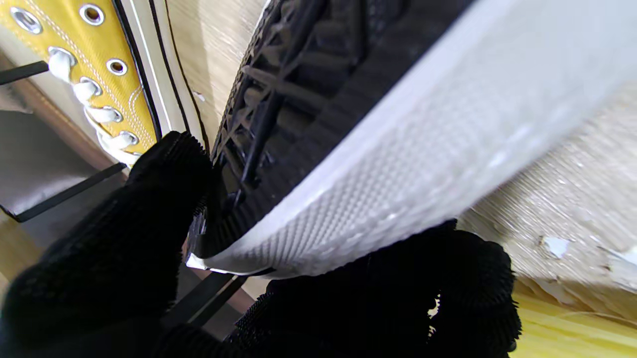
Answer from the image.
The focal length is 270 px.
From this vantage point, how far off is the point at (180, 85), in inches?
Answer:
Roughly 7 inches from the viewpoint.
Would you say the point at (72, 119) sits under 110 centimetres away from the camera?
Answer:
yes
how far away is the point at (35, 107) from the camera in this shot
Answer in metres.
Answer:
I'd estimate 0.50 metres.
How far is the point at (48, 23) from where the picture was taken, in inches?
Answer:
It's about 5 inches away.
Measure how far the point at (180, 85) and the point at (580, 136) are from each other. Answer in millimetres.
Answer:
Approximately 189 millimetres.
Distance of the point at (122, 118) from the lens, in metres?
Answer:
About 0.16 metres from the camera.
